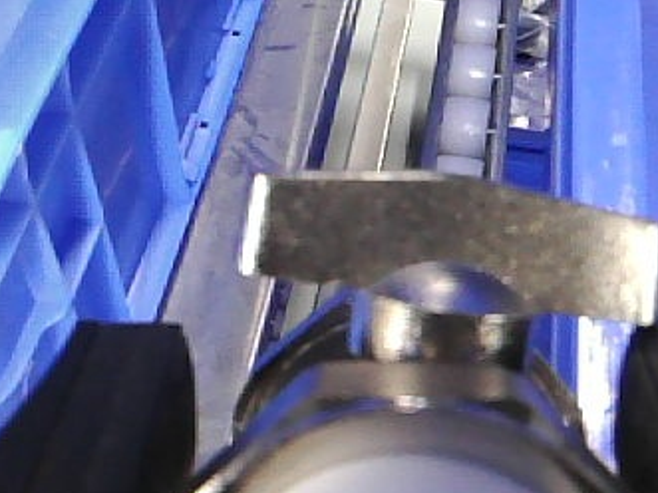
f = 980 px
Would you say the surface at (x=42, y=80) or the surface at (x=637, y=273) is farther from the camera?
1) the surface at (x=42, y=80)
2) the surface at (x=637, y=273)
1
How much extra distance from the camera does the surface at (x=2, y=92) have compared with the surface at (x=392, y=195)?
1) 1.2 cm
2) 10.5 cm
3) 2.4 cm
4) 5.1 cm
2
From this vantage point, how far off is the surface at (x=440, y=217)?
1) 3.3 cm
2) 7.2 cm
3) 4.9 cm
4) 10.5 cm
4
Q: distance between the surface at (x=265, y=372) and the surface at (x=2, y=92)?
1) 11.8 cm
2) 5.6 cm
1
Straight-line distance, the surface at (x=392, y=195) to the surface at (x=440, y=217), in cm?
0.6 cm
